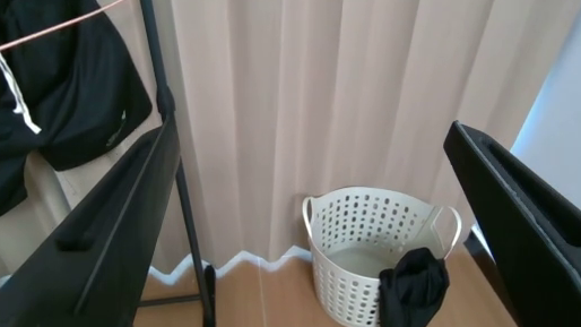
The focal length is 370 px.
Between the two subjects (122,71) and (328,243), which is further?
(328,243)

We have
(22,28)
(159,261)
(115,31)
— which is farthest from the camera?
(159,261)

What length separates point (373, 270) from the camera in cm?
137.8

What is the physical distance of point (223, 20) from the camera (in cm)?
83.1

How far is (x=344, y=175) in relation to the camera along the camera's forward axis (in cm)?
120.3

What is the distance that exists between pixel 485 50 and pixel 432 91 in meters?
0.159

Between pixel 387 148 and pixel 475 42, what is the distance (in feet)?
1.281

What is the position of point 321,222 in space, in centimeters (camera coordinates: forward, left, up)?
(124.6, -10.4, -20.2)

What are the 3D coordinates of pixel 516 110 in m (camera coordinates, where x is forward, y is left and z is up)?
(1.081, -0.675, 0.159)

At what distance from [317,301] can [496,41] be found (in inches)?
38.58

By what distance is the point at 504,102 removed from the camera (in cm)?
106.7

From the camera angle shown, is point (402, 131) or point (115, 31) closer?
point (115, 31)

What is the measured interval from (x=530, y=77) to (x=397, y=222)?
2.032 ft

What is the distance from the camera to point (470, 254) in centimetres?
153.8

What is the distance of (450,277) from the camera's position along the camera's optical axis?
4.704ft

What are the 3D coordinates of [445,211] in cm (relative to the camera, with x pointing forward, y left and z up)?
(115.1, -49.0, -15.1)

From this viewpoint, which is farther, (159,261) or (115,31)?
(159,261)

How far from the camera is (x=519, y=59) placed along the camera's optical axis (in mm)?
965

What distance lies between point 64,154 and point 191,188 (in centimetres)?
38.2

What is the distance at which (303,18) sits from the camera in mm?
816

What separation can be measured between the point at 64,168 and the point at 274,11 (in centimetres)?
60.6

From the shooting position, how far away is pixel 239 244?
4.531ft

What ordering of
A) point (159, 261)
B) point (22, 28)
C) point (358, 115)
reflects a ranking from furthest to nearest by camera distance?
point (159, 261) > point (358, 115) > point (22, 28)
